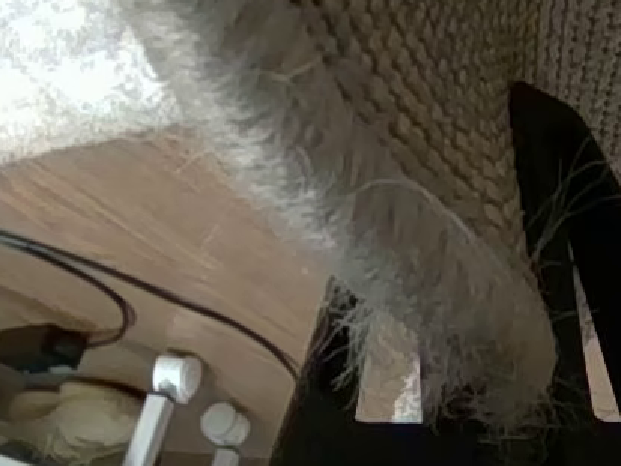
Which has more distance from the camera: pixel (250,399) or pixel (77,74)? -> pixel (250,399)
Which of the two, pixel (215,328) or pixel (238,388), is further from the camera? -> pixel (238,388)
Which is farther from the spot the photo was taken from, pixel (50,90) or pixel (181,271)? -> pixel (181,271)
Could you work out the distance between pixel (250,399) and pixel (33,272)? I need it in inches. Number only. -> 12.2
